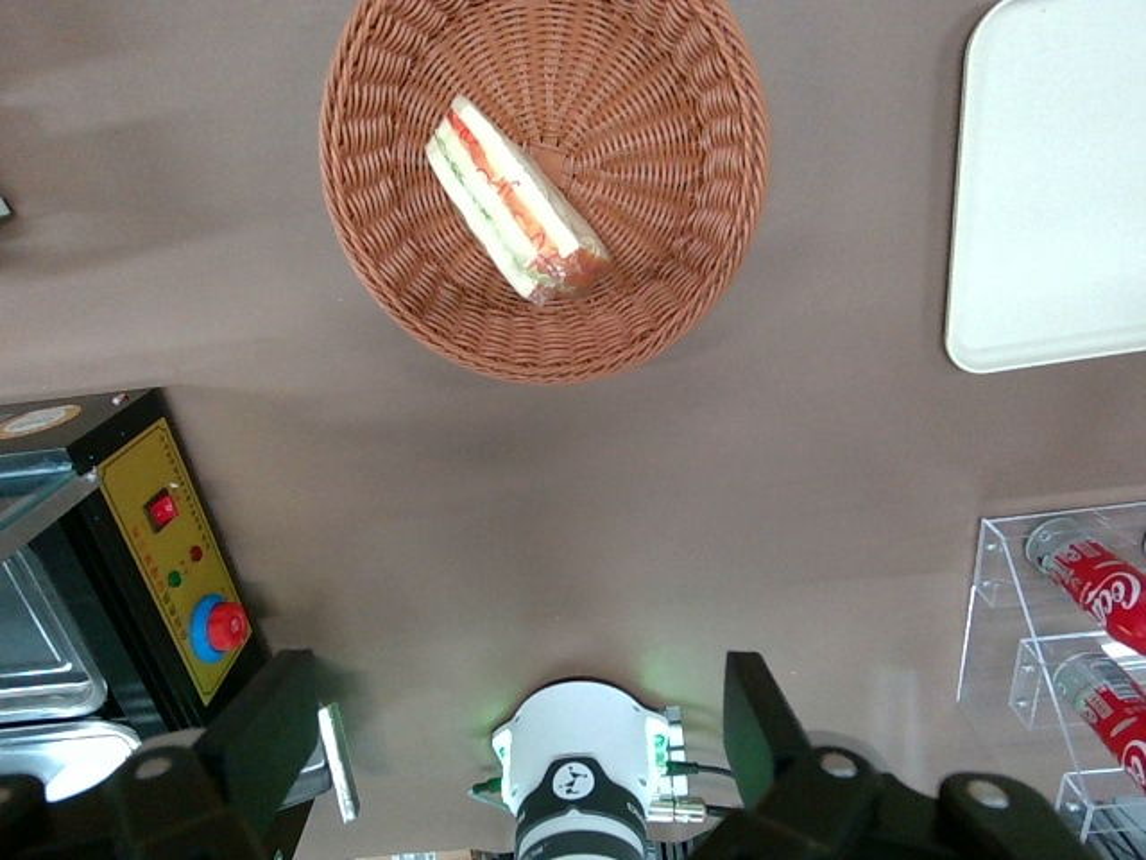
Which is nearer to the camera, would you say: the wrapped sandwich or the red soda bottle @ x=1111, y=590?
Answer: the wrapped sandwich
